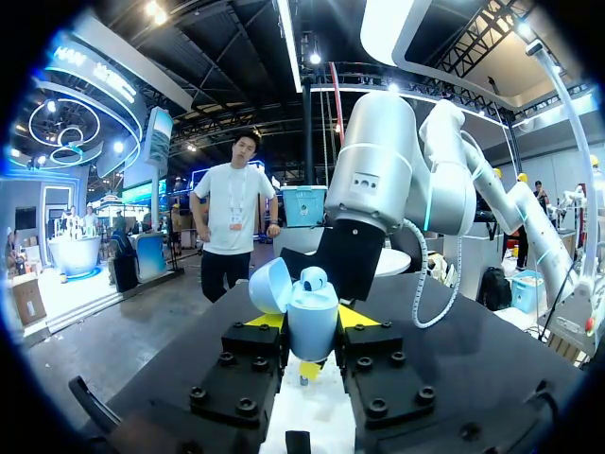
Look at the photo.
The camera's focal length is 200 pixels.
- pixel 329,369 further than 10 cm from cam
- yes
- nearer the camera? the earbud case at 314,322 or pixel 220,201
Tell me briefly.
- The earbud case at 314,322 is closest.
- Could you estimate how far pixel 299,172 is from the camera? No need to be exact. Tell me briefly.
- About 600 cm from the camera.
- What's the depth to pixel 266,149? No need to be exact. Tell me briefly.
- Estimated at 591 cm.
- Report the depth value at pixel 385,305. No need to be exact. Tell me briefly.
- Depth: 43 cm.
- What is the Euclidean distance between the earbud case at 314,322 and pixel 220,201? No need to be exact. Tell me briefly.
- I'd say 130 cm.
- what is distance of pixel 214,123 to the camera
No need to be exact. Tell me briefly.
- About 526 cm from the camera.
